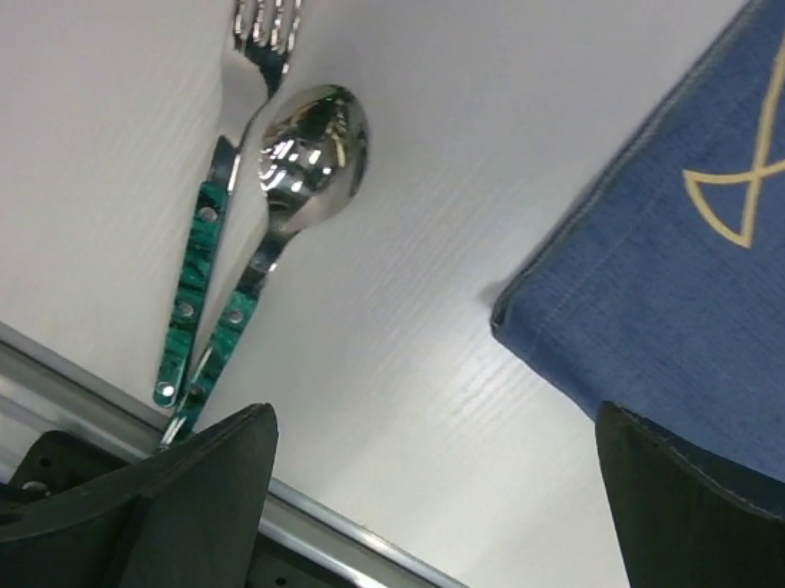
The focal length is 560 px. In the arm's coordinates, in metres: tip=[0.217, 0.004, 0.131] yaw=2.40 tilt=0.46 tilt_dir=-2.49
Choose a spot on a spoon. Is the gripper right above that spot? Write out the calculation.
Spoon: pixel (313, 149)
Going straight down, the gripper lands at: (414, 282)
Offset right in the picture: about -0.037 m
Offset up in the picture: about 0.061 m
Picture right, in the arm's axes = (cos(yaw), sin(yaw)) = (cos(2.40), sin(2.40)) = (-0.737, 0.675)
Picture up, in the arm's axes = (-sin(yaw), cos(yaw)) = (-0.675, -0.737)
Move = offset right * picture right + offset up * picture up = -0.037 * (-0.737, 0.675) + 0.061 * (-0.675, -0.737) = (-0.014, -0.070) m
Target = tip + move = (0.217, 0.004) + (-0.014, -0.070) = (0.203, -0.066) m
Distance to move = sqrt((-0.014)^2 + (-0.070)^2) = 0.071 m
Lined up (within 0.02 m)? 0.071 >= 0.02, so no
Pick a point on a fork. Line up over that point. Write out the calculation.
Fork: pixel (266, 25)
Going straight down, the gripper lands at: (414, 282)
Offset right in the picture: about -0.053 m
Offset up in the picture: about 0.104 m
Picture right, in the arm's axes = (cos(yaw), sin(yaw)) = (cos(2.40), sin(2.40)) = (-0.737, 0.675)
Picture up, in the arm's axes = (-sin(yaw), cos(yaw)) = (-0.675, -0.737)
Move = offset right * picture right + offset up * picture up = -0.053 * (-0.737, 0.675) + 0.104 * (-0.675, -0.737) = (-0.031, -0.112) m
Target = tip + move = (0.217, 0.004) + (-0.031, -0.112) = (0.186, -0.108) m
Distance to move = sqrt((-0.031)^2 + (-0.112)^2) = 0.116 m
Lined up before the move (within 0.02 m)? 0.116 >= 0.02, so no
